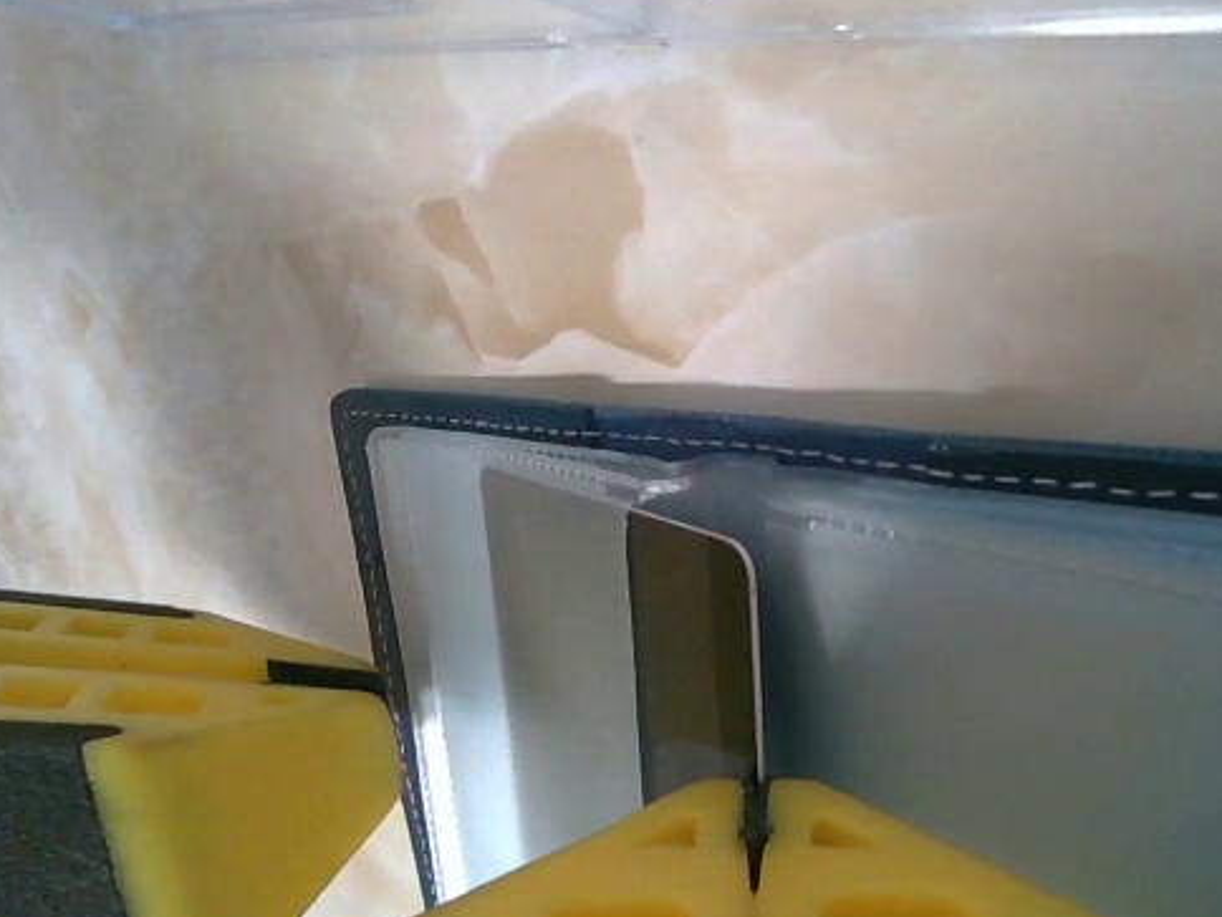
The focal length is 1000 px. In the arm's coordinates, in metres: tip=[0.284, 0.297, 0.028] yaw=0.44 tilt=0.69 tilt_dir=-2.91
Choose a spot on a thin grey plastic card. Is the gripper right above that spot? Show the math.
Thin grey plastic card: pixel (695, 653)
Going straight down, the gripper lands at: (852, 758)
Error right in the image ≈ -0.018 m
Error up in the image ≈ 0.009 m
Image right, in the arm's axes = (cos(yaw), sin(yaw)) = (cos(0.44), sin(0.44)) = (0.905, 0.426)
Image up, in the arm's axes = (-sin(yaw), cos(yaw)) = (-0.426, 0.905)
Move = error right × image right + error up × image up = -0.018 × (0.905, 0.426) + 0.009 × (-0.426, 0.905) = (-0.020, 0.000) m
Goal = tip + move = (0.284, 0.297) + (-0.020, 0.000) = (0.264, 0.297) m
Distance to move = √((-0.020)² + 0.000²) = 0.02000 m
Lined up (within 0.02 m)? 0.02000 ≥ 0.02, so no
